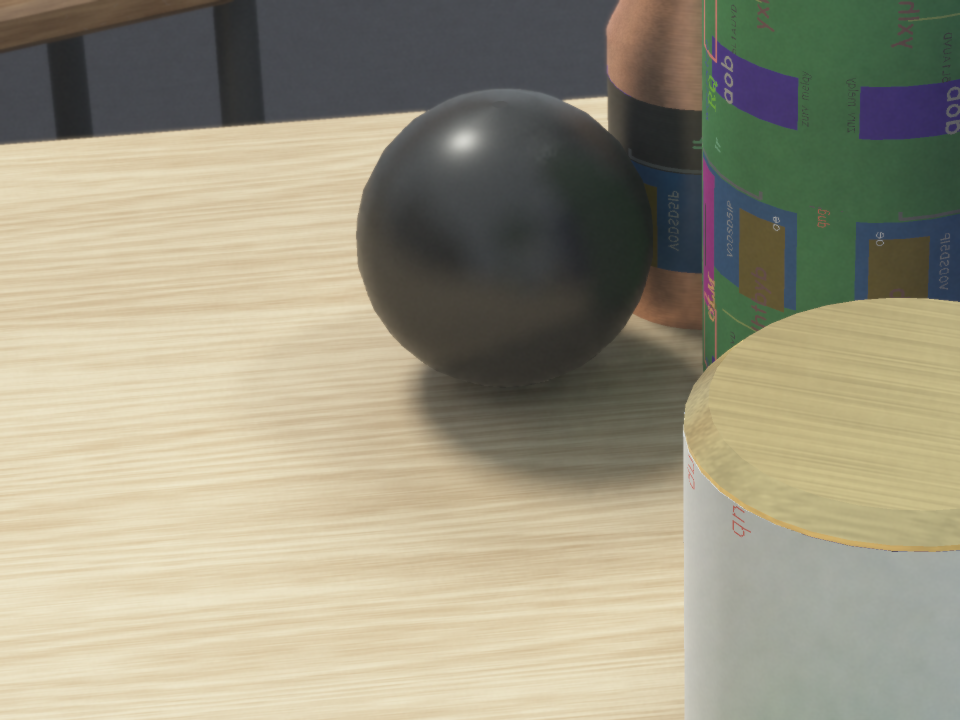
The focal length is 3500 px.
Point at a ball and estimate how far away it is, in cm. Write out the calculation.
Location: (504, 237)
Edges: (504, 88), (504, 386)
Size in pixels = 386 - 88 = 298 px
True size: about 6.5 cm
Depth = focal length * true size / size in pixels = 3500 * 6.5 / 298 = 76.3 cm
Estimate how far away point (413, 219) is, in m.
0.753
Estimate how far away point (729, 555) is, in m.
0.561
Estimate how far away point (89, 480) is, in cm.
76.1
